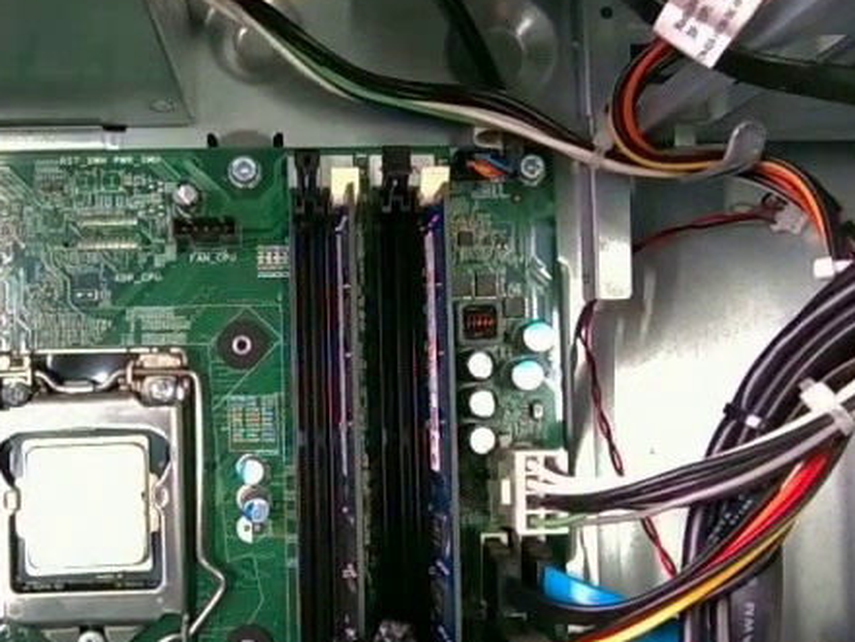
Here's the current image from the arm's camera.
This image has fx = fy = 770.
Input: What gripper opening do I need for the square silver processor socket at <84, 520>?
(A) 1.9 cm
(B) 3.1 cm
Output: (B) 3.1 cm
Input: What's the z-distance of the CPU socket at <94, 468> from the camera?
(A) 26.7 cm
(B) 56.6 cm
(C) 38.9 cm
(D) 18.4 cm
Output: (D) 18.4 cm
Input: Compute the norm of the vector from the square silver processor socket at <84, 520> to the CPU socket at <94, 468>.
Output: 1.3 cm
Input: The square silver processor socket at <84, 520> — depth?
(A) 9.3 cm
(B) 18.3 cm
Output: (B) 18.3 cm
